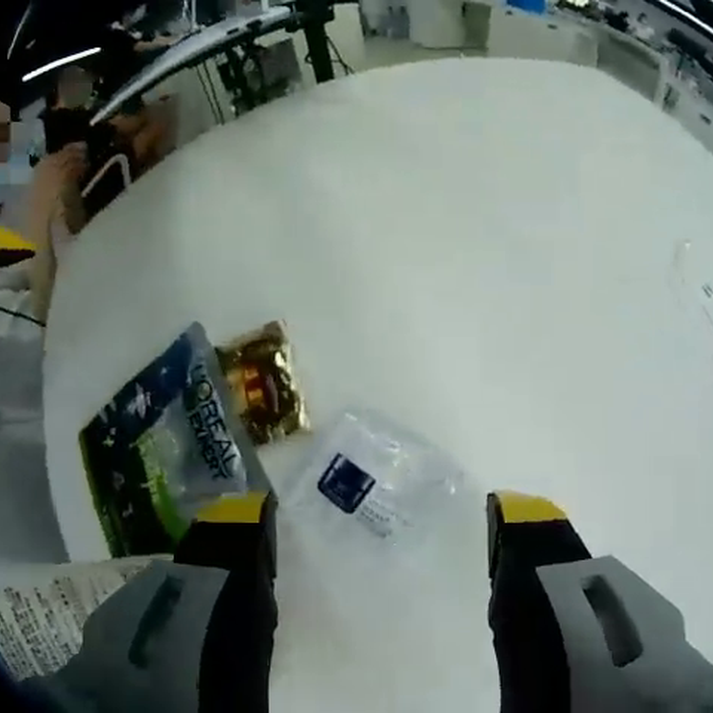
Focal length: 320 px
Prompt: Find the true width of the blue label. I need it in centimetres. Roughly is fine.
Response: I'd estimate 2 cm.

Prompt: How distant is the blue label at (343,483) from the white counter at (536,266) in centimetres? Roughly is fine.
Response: My estimate is 16 cm.

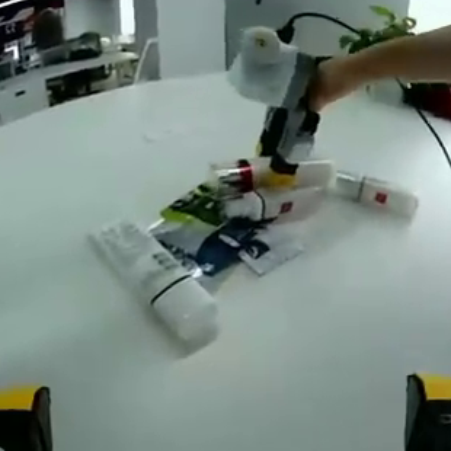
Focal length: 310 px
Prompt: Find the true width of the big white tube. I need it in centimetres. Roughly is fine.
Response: I'd estimate 5 cm.

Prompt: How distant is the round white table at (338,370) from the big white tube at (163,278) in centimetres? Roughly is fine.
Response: My estimate is 16 cm.

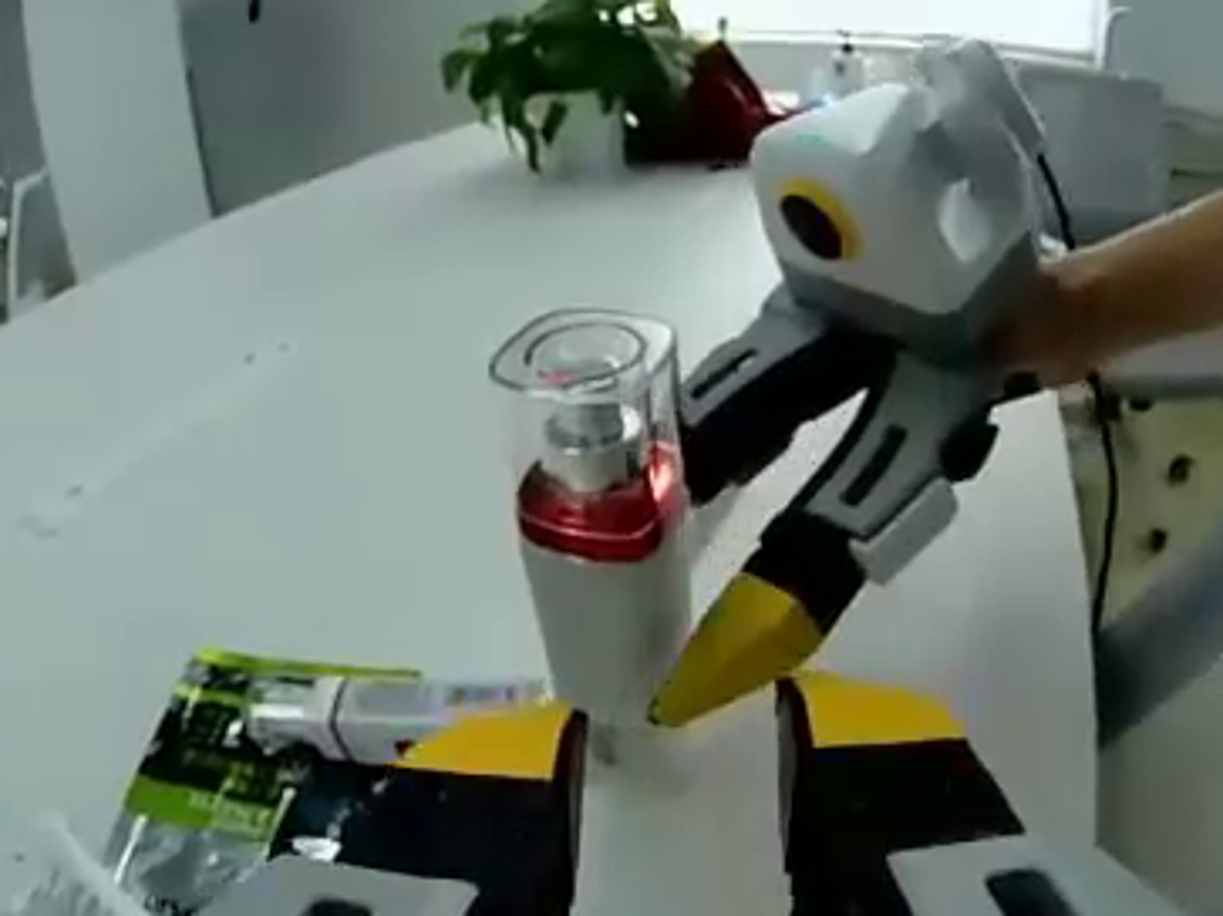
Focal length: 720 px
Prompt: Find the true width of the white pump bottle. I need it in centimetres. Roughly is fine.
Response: I'd estimate 4 cm.

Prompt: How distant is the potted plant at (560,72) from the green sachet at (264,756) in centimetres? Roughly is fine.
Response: My estimate is 91 cm.

